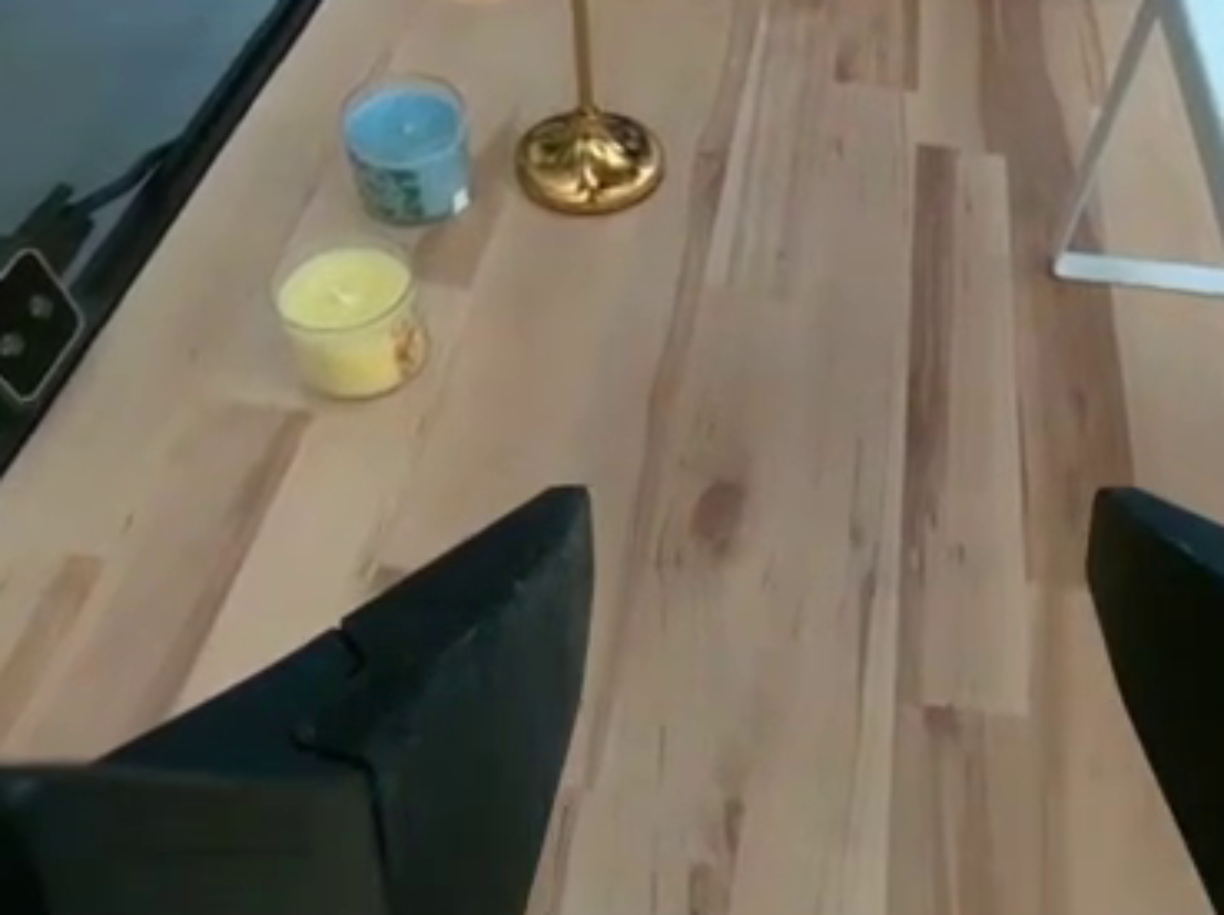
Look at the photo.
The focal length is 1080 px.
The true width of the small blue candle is 0.05 metres.
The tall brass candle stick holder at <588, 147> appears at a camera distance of 0.48 metres.
